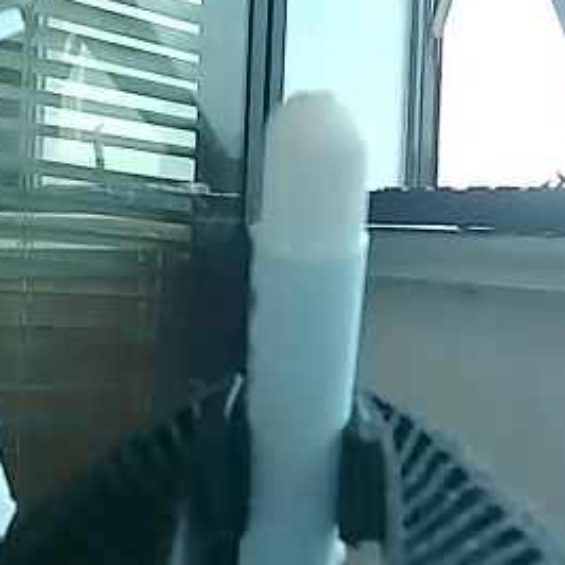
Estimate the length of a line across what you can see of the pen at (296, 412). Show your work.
Actual size ~ 1.3 cm
Edges: (248, 411), (350, 415)
Size in pixels = sqrt((350 - 248)**2 + (415 - 411)**2) = 102 px
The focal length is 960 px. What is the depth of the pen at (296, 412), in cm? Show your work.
Depth = focal length * actual size / size in pixels = 960 * 1.3 / 102 = 12.2 cm
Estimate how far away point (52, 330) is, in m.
0.670
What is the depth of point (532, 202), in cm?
53.9
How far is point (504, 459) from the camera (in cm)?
57.7
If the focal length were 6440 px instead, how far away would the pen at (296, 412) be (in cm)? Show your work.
Depth = focal length * actual size / size in pixels = 6440 * 1.3 / 102 = 82.1 cm
